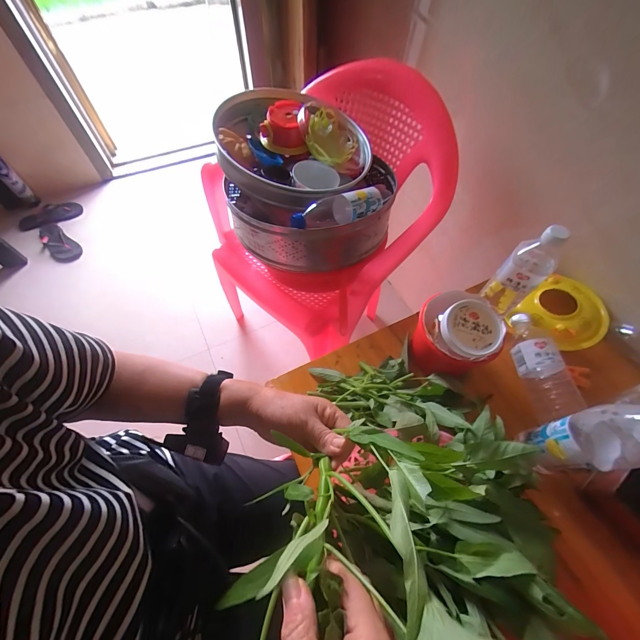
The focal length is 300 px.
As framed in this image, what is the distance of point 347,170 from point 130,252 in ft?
3.77

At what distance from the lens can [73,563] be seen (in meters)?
0.21

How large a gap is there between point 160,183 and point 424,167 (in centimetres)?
133.2

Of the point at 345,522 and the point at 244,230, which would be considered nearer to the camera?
the point at 345,522

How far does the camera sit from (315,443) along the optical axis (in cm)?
31.7

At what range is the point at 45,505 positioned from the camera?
0.20 m

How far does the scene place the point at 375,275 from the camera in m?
0.58

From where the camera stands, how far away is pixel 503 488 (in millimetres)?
352

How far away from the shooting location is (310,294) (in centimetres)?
77.3

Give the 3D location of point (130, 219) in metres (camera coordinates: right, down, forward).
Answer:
(-0.899, -0.478, 1.414)

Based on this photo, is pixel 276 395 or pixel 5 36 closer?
pixel 276 395

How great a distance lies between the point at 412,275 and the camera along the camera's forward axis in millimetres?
1197

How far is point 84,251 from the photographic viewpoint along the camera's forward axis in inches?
52.82

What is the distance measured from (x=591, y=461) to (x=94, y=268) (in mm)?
1702

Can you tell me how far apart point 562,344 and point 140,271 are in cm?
152.1

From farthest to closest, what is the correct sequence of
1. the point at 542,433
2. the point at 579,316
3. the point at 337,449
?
the point at 579,316 → the point at 542,433 → the point at 337,449

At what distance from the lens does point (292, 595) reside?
0.20 m

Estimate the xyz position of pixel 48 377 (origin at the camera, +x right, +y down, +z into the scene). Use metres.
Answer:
(-0.214, 0.046, 0.235)

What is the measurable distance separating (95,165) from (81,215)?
0.947 ft

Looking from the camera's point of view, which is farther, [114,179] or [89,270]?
[114,179]

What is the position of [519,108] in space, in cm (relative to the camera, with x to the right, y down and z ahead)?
(49.8, -52.9, 74.4)

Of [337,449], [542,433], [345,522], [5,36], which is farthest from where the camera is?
[5,36]

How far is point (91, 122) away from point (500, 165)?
1.77 meters
